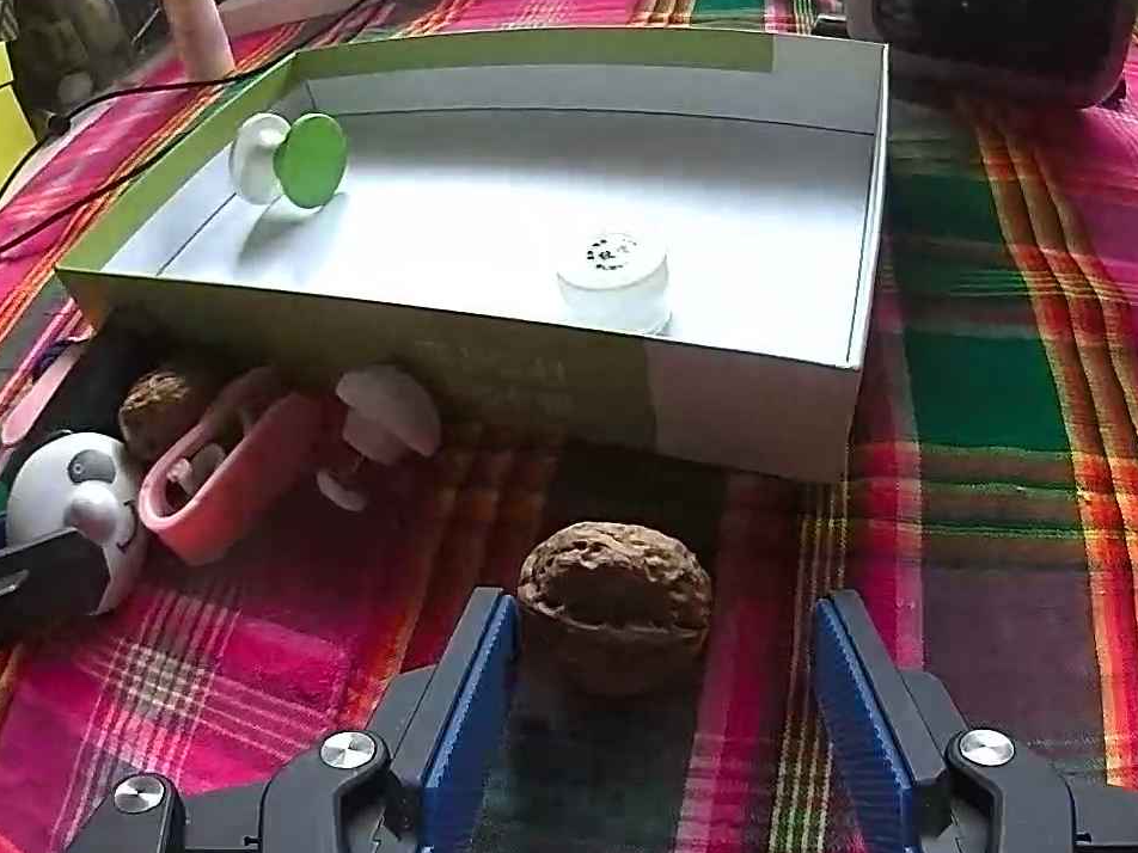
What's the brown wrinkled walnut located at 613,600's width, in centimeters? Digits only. 3.0
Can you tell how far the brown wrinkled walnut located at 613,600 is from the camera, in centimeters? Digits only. 11.1
